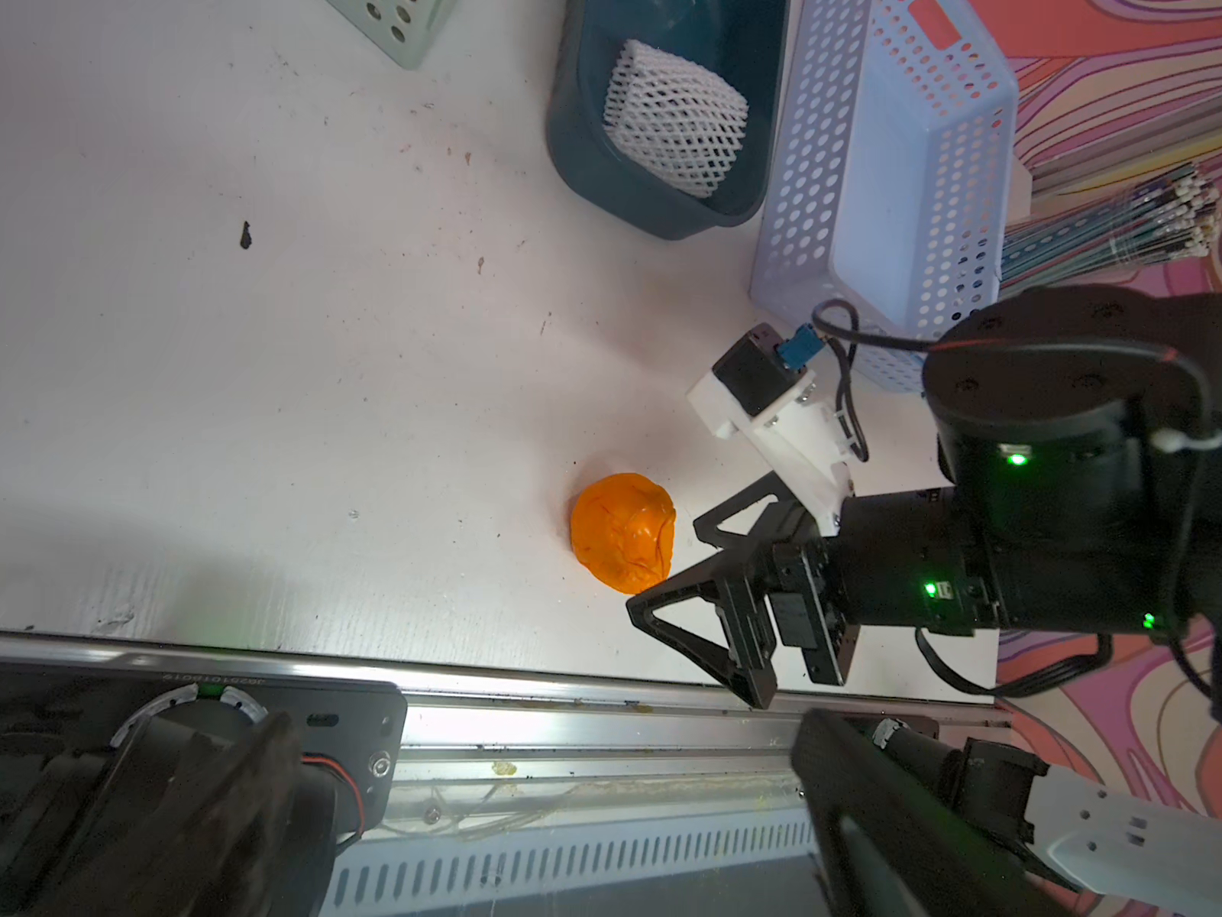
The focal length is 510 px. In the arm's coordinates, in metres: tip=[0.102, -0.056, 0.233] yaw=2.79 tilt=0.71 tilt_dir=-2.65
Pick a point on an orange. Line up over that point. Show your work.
Orange: at (622, 523)
Where the gripper would land: (349, 563)
Gap right in the picture ≈ 0.155 m
Gap up in the picture ≈ 0.017 m
Picture right, in the arm's axes = (cos(yaw), sin(yaw)) = (cos(2.79), sin(2.79)) = (-0.939, 0.344)
Picture up, in the arm's axes = (-sin(yaw), cos(yaw)) = (-0.344, -0.939)
Move = gap right · picture right + gap up · picture up = 0.155 · (-0.939, 0.344) + 0.017 · (-0.344, -0.939) = (-0.151, 0.037) m
Target = tip + move = (0.102, -0.056) + (-0.151, 0.037) = (-0.049, -0.019) m
Distance to move = √((-0.151)² + 0.037²) = 0.155 m
Lined up already (within 0.02 m)? 0.155 ≥ 0.02, so no
